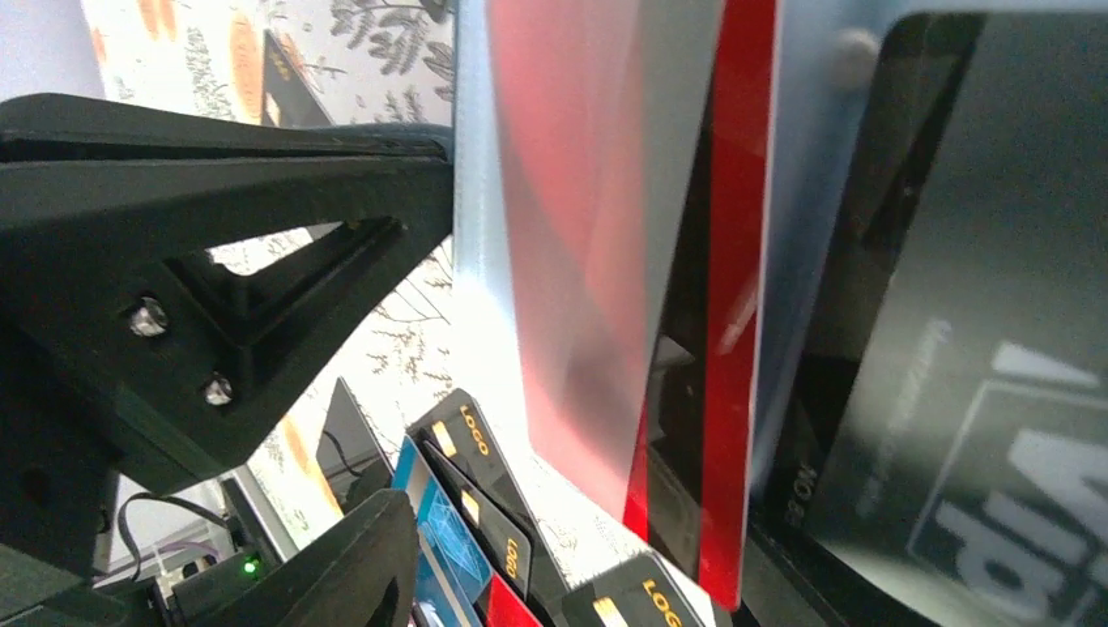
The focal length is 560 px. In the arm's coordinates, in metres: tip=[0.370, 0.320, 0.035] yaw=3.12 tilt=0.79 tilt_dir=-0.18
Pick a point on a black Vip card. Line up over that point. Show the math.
Black Vip card: at (502, 538)
Where the gripper would land: (611, 490)
Offset right in the picture: about -0.053 m
Offset up in the picture: about -0.051 m
Picture right, in the arm's axes = (cos(yaw), sin(yaw)) = (cos(3.12), sin(3.12)) = (-1.000, 0.022)
Picture up, in the arm's axes = (-sin(yaw), cos(yaw)) = (-0.022, -1.000)
Move = offset right * picture right + offset up * picture up = -0.053 * (-1.000, 0.022) + (-0.051) * (-0.022, -1.000) = (0.054, 0.050) m
New position = tip + move = (0.370, 0.320) + (0.054, 0.050) = (0.424, 0.370) m
Length of the move = sqrt(0.054^2 + 0.050^2) = 0.074 m
Lined up before moving (within 0.02 m)? 0.074 >= 0.02, so no
